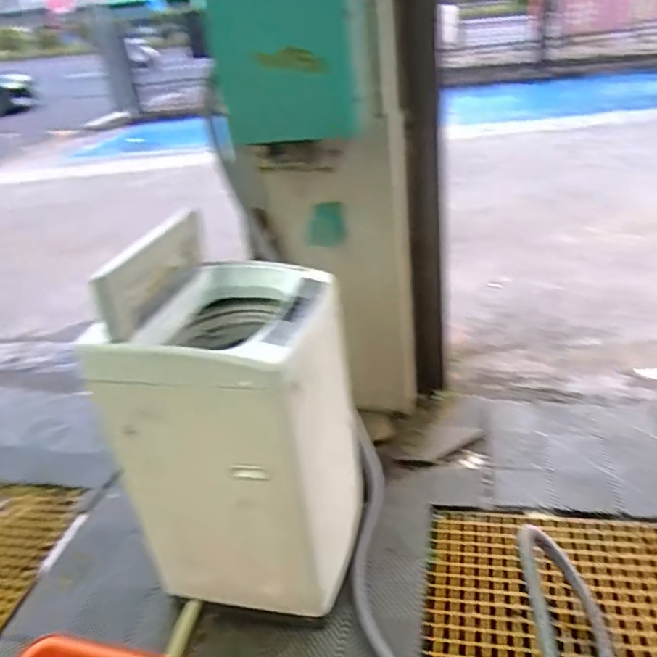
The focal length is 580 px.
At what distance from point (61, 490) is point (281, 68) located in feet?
5.676

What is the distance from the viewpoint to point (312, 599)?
1.619m

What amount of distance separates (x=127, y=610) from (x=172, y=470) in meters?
0.437

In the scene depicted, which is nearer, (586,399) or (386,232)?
(386,232)

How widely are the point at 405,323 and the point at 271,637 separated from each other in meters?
1.125

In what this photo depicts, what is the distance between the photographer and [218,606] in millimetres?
1646

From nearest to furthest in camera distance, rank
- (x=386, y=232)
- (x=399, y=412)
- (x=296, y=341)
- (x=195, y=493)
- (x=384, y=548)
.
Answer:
(x=296, y=341) < (x=195, y=493) < (x=384, y=548) < (x=386, y=232) < (x=399, y=412)

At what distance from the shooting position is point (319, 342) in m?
1.787

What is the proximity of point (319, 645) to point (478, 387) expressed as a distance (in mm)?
1247

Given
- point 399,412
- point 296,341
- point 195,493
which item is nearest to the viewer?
point 296,341

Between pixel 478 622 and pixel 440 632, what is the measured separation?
11.3 centimetres

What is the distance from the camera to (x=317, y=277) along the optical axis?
156.9 cm

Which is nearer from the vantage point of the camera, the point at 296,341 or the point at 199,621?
the point at 296,341

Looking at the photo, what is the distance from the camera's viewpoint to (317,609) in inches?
63.42

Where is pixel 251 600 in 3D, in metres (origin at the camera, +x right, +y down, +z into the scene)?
(-0.219, 0.780, 1.664)

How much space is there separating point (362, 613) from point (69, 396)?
176.1cm

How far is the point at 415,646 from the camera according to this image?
5.051ft

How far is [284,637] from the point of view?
1615 millimetres

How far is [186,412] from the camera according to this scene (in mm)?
1426

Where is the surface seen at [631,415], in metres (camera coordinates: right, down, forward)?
(1.173, 0.339, 2.250)

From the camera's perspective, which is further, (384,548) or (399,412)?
(399,412)

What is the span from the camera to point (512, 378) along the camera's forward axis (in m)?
2.608

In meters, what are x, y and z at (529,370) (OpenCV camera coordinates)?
(0.931, 0.197, 2.695)
